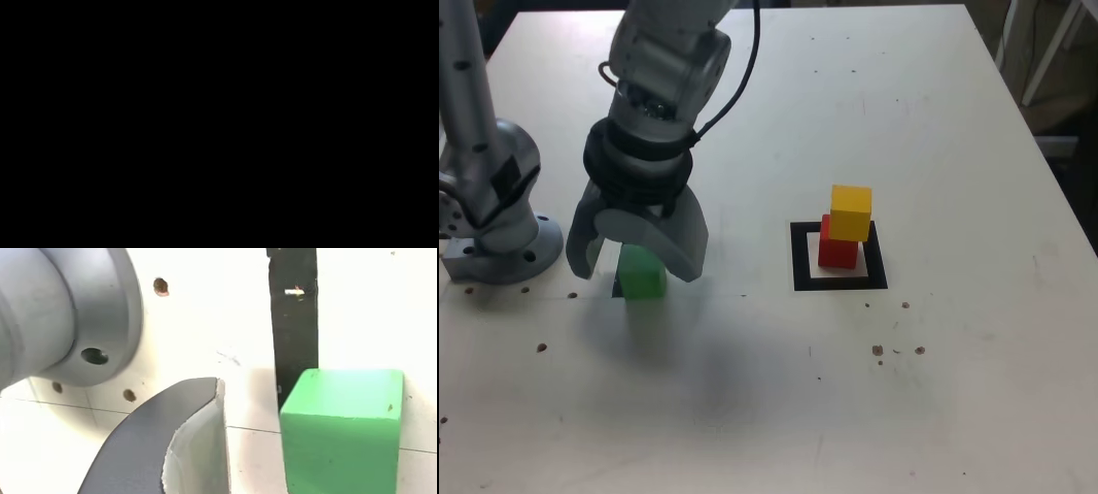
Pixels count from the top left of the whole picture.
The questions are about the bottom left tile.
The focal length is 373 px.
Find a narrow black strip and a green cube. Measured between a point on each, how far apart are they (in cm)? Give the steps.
Narrow black strip: at (292, 283), depth ≈ 14.7 cm
Green cube: at (343, 437), depth ≈ 12.6 cm
Difference in the image plane ≈ 6.1 cm
Depth difference = 14.7 - 12.6 = 2.1 cm
Distance = sqrt(difference in the image plane^2 + depth difference^2) = sqrt(6.1^2 + 2.1^2) = 6.5 cm
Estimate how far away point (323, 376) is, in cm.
15.3
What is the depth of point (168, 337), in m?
0.184
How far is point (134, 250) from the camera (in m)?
0.168
